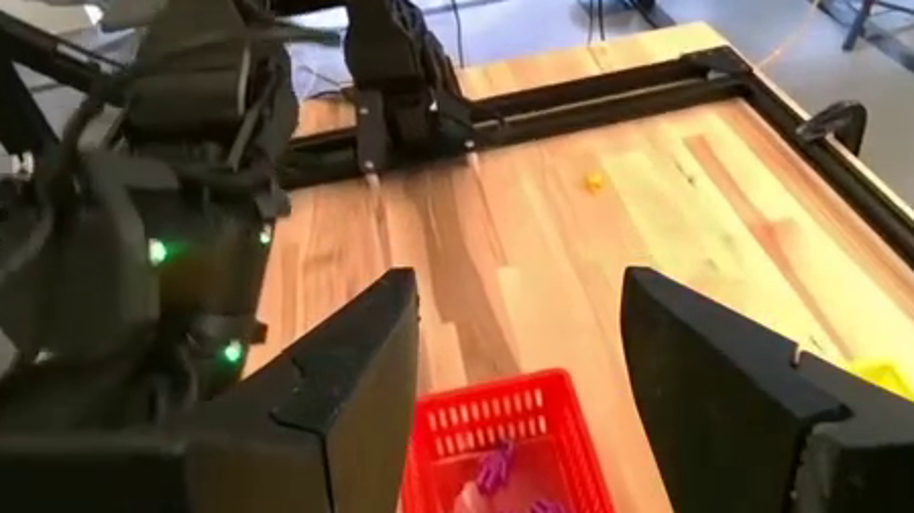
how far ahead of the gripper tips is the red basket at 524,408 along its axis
256 mm or so.
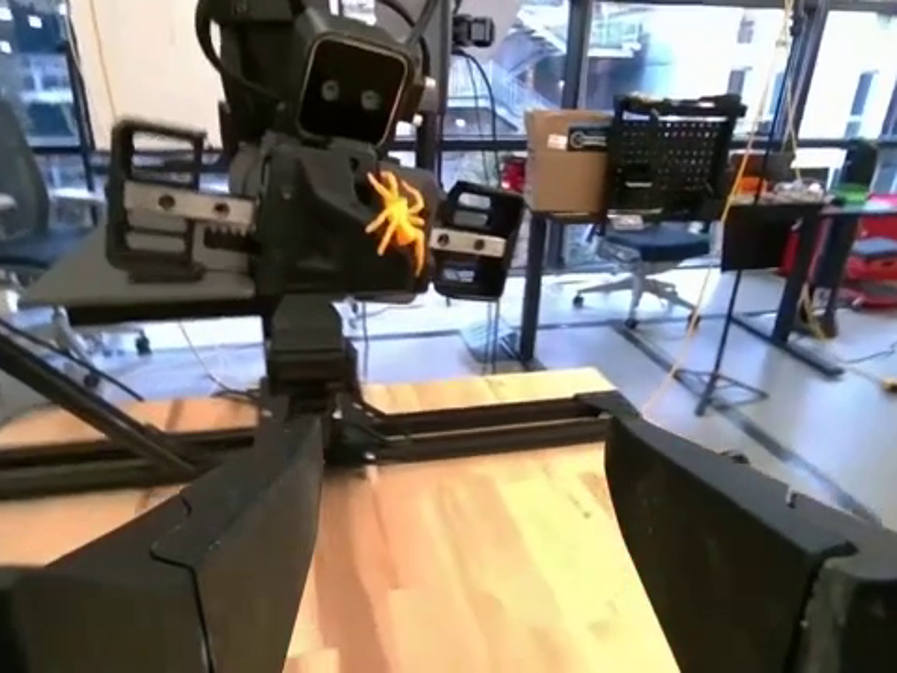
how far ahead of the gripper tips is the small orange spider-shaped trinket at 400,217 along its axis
116 mm or so.
